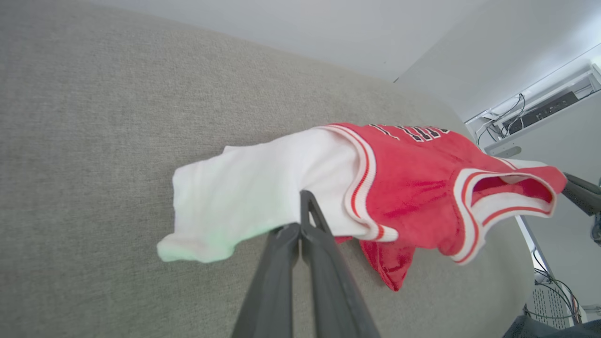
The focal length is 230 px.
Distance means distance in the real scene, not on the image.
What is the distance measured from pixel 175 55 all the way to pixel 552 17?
1.198 metres

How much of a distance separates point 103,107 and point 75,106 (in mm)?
18

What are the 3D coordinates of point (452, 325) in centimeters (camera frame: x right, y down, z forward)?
(19.0, 20.1, 27.8)

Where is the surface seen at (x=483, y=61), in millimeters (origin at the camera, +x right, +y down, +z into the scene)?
(727, -398, 887)

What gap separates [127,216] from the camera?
0.516 ft

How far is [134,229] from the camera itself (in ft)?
0.511

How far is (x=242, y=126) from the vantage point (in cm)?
23.5

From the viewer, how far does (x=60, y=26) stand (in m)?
0.196

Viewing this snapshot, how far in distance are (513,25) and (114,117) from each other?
1.110 meters

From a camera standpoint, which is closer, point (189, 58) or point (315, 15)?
point (189, 58)

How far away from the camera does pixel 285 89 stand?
0.966 feet

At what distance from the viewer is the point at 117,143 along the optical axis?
0.174 m

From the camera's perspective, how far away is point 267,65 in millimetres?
304

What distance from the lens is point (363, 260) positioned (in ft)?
0.770

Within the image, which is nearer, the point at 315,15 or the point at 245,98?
the point at 245,98

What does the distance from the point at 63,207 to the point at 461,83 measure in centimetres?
126.3

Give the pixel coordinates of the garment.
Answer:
(413, 187)

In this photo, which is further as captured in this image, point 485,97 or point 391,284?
point 485,97
